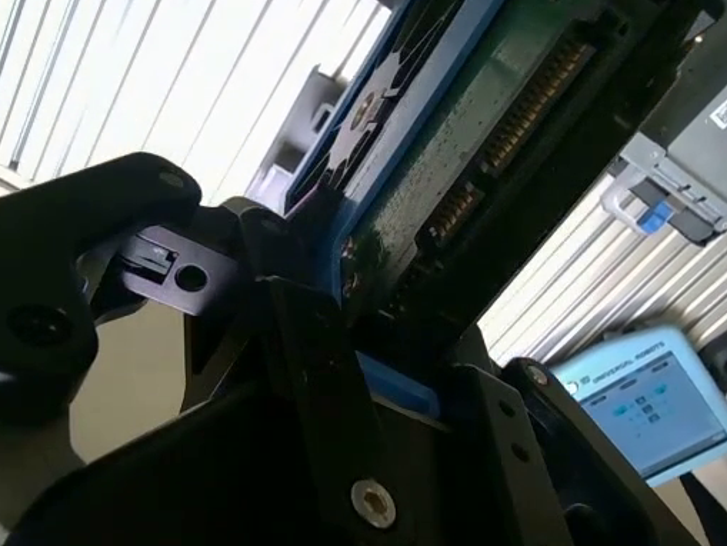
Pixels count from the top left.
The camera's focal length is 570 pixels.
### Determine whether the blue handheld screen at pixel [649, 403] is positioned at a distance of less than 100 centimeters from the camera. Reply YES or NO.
YES

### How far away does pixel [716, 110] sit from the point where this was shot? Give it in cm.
34.1 centimeters

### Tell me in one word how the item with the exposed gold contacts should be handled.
Gently

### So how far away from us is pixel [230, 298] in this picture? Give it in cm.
11.2 centimeters

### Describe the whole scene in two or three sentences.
A black gripper holds a device with a blue edge, a green circuit board and a connector with a row of gold-coloured contacts. Behind it are pale ribbed or slatted surfaces and some grey equipment, including a part with a blue tab. A light blue tablet-like control panel with a lit display sits at the lower right.

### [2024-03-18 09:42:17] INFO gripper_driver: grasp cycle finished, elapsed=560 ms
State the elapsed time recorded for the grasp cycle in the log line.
The log line records an elapsed time of 560 ms.

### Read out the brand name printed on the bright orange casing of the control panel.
The casing is light blue; it says Universal Robots.

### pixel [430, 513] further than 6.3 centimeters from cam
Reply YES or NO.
YES

